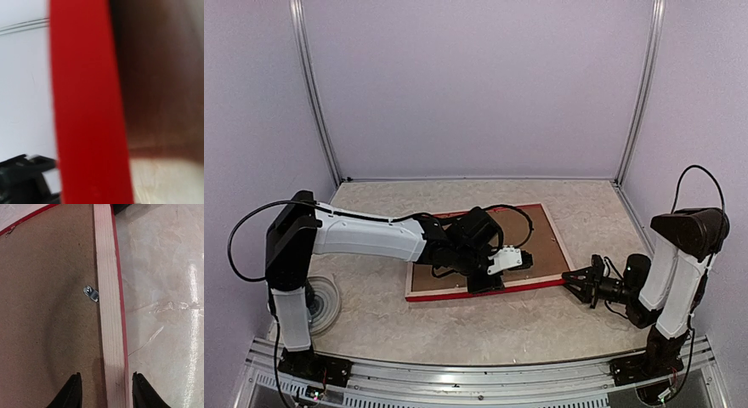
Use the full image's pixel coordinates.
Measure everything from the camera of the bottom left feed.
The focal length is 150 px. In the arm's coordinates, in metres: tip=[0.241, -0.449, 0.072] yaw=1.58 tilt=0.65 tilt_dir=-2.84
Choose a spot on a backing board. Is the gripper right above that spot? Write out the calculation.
Backing board: at (32, 323)
Going straight down, the gripper lands at: (115, 367)
Gap right in the picture: about -0.112 m
Gap up in the picture: about 0.045 m
Picture right, in the arm's axes = (cos(yaw), sin(yaw)) = (cos(1.58), sin(1.58)) = (-0.009, 1.000)
Picture up, in the arm's axes = (-sin(yaw), cos(yaw)) = (-1.000, -0.009)
Move = gap right * picture right + gap up * picture up = -0.112 * (-0.009, 1.000) + 0.045 * (-1.000, -0.009) = (-0.044, -0.112) m
New position = tip + move = (0.241, -0.449) + (-0.044, -0.112) = (0.197, -0.561) m
Distance to move = sqrt((-0.044)^2 + (-0.112)^2) = 0.120 m
Lined up (within 0.02 m)? 0.120 >= 0.02, so no
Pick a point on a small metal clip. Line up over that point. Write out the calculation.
Small metal clip: at (92, 294)
Going straight down, the gripper lands at: (115, 367)
Gap right in the picture: about -0.027 m
Gap up in the picture: about 0.075 m
Picture right, in the arm's axes = (cos(yaw), sin(yaw)) = (cos(1.58), sin(1.58)) = (-0.009, 1.000)
Picture up, in the arm's axes = (-sin(yaw), cos(yaw)) = (-1.000, -0.009)
Move = gap right * picture right + gap up * picture up = -0.027 * (-0.009, 1.000) + 0.075 * (-1.000, -0.009) = (-0.075, -0.028) m
New position = tip + move = (0.241, -0.449) + (-0.075, -0.028) = (0.166, -0.477) m
Distance to move = sqrt((-0.075)^2 + (-0.028)^2) = 0.080 m
Lined up to begin with (within 0.02 m)? 0.080 >= 0.02, so no
